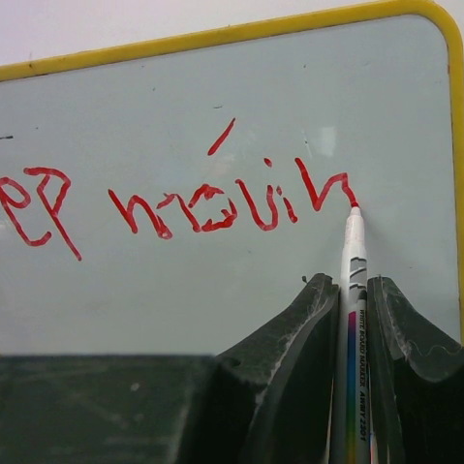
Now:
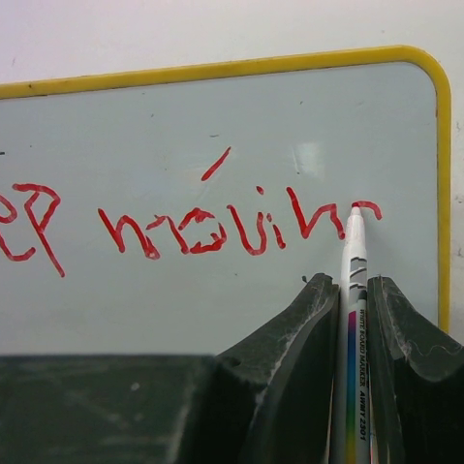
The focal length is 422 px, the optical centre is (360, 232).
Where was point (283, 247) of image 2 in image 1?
[295, 221]
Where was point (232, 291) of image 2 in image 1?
[246, 268]
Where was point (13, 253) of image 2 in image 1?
[30, 238]
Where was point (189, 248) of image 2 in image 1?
[200, 226]
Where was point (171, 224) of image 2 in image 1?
[181, 202]
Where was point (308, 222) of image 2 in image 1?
[319, 193]
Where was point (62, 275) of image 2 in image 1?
[79, 259]
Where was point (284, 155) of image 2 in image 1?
[290, 124]
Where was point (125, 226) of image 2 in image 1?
[136, 206]
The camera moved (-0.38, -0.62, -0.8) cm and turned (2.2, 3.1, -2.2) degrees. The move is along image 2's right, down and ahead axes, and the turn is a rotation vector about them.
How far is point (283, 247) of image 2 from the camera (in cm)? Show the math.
Same point in image 1: (295, 221)
Lens distortion: small
Without the rotation = (295, 221) rotated by (-2.2, -3.1, 2.2) degrees = (272, 234)
Disparity in y = 234 - 247 = -13 px
Pixels from centre = 234 - 232 = 2 px
Depth = (focal length · move down - pixels from centre · move ahead) / disparity = (422 · (-0.62) - 2 · (-0.8)) / (-13) = (-261.64 - (-1.6)) / (-13) = -260.04 / (-13) = 20.0 cm
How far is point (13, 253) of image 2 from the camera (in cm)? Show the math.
Same point in image 1: (30, 238)
Lens distortion: too large to triangulate
Depth by eye ≈ 21.7 cm
